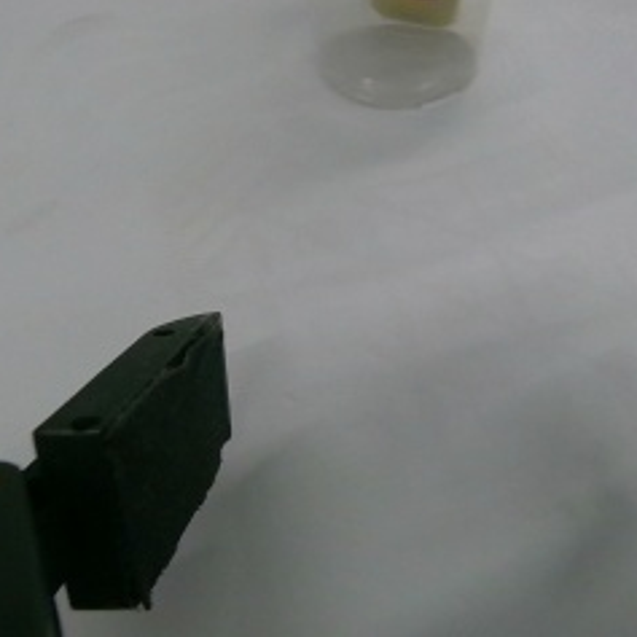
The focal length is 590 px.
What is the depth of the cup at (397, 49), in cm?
18.9
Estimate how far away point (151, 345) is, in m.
0.082
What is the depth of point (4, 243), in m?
0.144
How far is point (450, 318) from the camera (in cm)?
13.4
